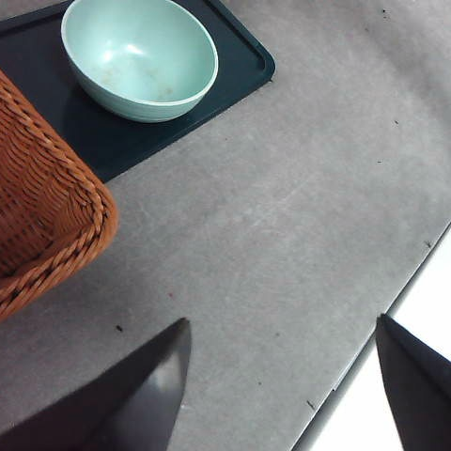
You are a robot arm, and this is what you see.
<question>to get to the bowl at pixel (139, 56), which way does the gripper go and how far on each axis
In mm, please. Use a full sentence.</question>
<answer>The fingertips will meet the bowl after a gripper-frame move of 137 millimetres left, 79 millimetres up and 325 millimetres forward.</answer>
